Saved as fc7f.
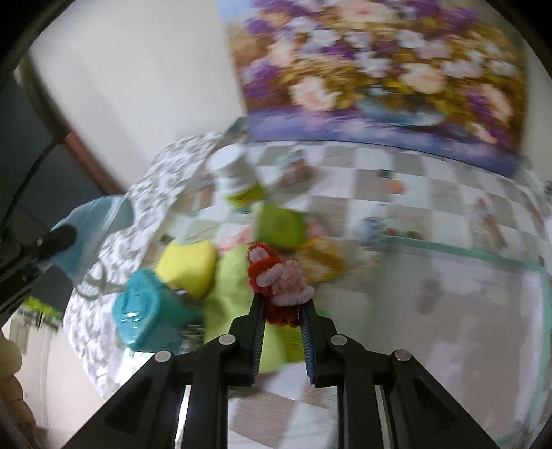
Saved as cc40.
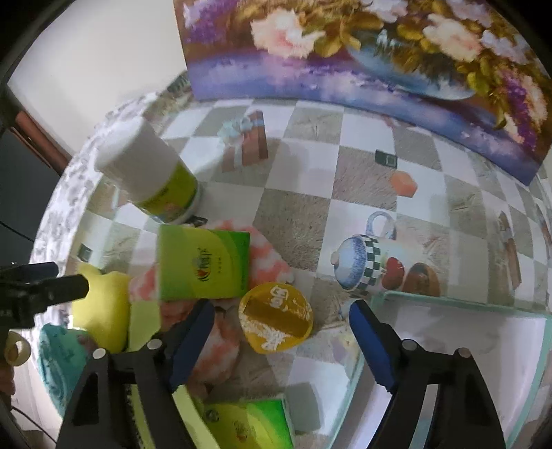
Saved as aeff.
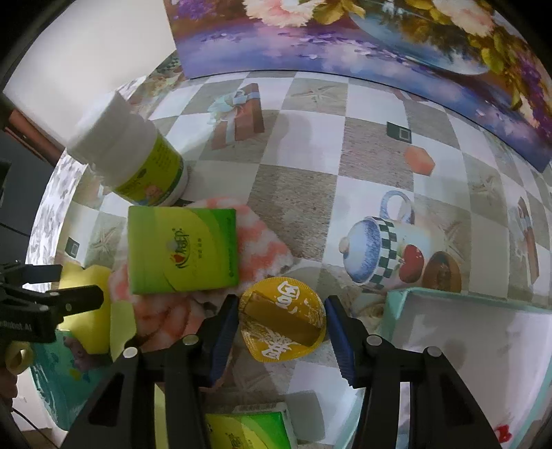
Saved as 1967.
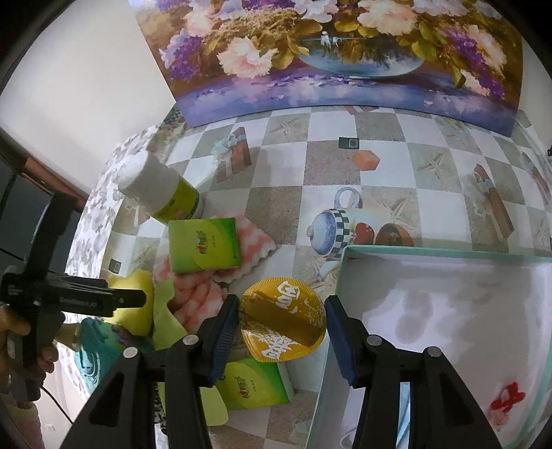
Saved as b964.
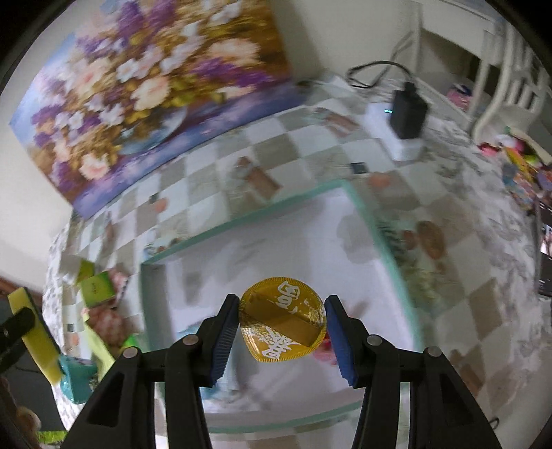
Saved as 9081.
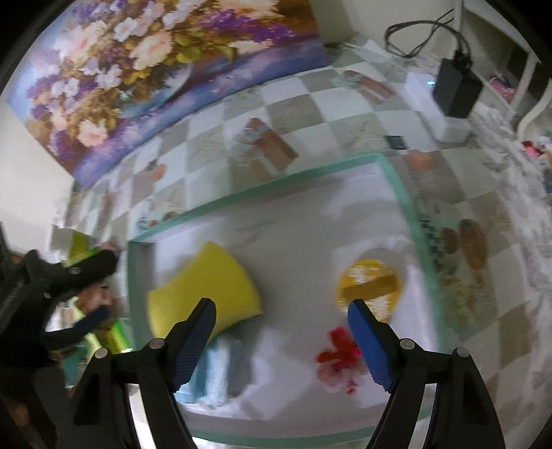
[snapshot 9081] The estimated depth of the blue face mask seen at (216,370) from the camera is 16 centimeters.
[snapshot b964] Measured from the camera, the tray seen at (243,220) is 24 centimeters away.
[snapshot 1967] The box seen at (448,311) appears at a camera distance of 14 centimeters.
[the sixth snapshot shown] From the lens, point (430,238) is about 16 centimeters away.
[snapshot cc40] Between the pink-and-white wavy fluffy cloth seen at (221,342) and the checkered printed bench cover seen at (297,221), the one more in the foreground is the pink-and-white wavy fluffy cloth.
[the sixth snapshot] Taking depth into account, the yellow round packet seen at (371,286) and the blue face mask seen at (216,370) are 15 centimeters apart.
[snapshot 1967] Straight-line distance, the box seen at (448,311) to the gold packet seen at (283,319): 15 centimeters.
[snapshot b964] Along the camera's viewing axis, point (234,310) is 10 centimeters out.
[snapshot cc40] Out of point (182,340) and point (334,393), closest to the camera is point (182,340).
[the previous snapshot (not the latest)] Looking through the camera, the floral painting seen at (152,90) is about 24 centimeters away.
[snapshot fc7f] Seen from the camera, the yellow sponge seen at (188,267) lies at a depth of 25 centimeters.
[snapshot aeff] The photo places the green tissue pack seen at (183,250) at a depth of 10 centimeters.
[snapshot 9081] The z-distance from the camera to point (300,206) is 19 centimeters.
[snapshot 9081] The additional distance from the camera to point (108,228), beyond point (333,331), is 13 centimeters.
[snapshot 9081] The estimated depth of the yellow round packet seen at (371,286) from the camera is 15 centimeters.
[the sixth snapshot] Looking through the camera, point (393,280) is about 14 centimeters away.
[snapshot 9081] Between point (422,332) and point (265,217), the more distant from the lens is point (265,217).
